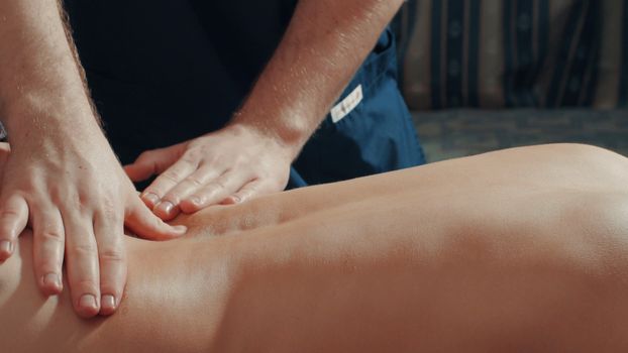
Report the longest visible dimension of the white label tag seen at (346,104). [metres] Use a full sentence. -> The real-world length of the white label tag seen at (346,104) comes to approximately 0.04 metres.
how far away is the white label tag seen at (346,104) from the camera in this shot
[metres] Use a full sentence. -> In camera coordinates, the white label tag seen at (346,104) has a depth of 1.47 metres.
